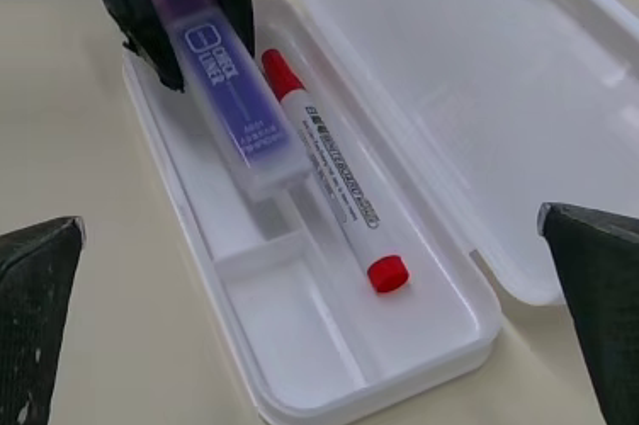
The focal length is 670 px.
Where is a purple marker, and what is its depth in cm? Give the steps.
Pixel: (264, 153)
Endpoints: (187, 93), (251, 58)
Size in the image = √((251 - 187)² + (93 - 58)²) = 73 px
True size ≈ 2.8 cm
Distance from the camera = focal length × true size / size in the image = 670 × 2.8 / 73 = 25.7 cm
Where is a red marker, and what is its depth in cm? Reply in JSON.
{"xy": [357, 220], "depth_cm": 25.4}
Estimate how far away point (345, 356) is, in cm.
22.9
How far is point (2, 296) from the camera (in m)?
0.073
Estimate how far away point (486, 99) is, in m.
0.241
